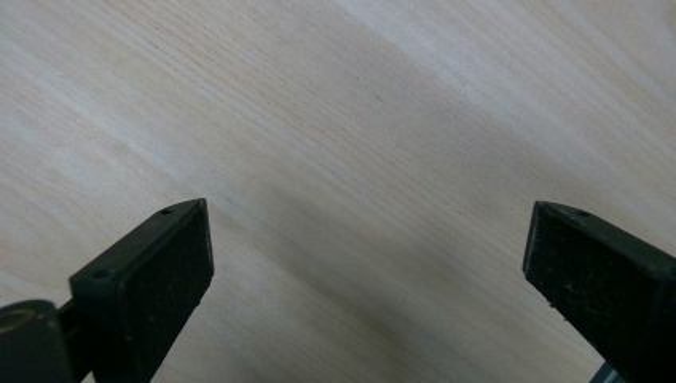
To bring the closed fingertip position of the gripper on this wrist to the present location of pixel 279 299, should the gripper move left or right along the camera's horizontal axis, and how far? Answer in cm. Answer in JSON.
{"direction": "left", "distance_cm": 3.0}

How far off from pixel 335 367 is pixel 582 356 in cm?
9.3

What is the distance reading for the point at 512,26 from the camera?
120 mm

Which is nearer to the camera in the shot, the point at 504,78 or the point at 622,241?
the point at 622,241

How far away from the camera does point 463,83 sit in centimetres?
12.2

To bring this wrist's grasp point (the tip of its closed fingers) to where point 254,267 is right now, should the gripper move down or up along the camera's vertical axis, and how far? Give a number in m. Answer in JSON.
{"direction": "down", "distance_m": 0.021}

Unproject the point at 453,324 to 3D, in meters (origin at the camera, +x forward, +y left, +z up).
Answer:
(0.128, -0.043, -0.050)

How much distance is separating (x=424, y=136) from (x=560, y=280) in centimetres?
6.2

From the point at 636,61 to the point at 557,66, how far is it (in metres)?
0.03

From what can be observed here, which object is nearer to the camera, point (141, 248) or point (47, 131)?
point (141, 248)

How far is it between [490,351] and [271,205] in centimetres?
9.8

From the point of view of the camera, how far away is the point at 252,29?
0.12 m

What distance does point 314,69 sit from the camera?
0.12m

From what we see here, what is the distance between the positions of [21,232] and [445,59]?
165mm

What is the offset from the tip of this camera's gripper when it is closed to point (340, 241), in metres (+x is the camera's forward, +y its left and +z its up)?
(0.014, 0.008, -0.012)

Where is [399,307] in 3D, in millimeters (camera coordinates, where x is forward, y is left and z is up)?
(128, -23, -43)

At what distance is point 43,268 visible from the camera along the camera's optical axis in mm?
127

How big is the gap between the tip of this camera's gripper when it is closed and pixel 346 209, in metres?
0.01

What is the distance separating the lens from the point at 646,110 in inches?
4.82

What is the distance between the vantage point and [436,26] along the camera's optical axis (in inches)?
4.74

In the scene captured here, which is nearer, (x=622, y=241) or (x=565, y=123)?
(x=622, y=241)

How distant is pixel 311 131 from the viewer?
0.12 metres

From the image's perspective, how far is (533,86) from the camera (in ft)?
0.40

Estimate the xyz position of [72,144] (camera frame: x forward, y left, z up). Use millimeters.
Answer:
(124, 95, 17)

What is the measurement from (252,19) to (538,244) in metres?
0.11
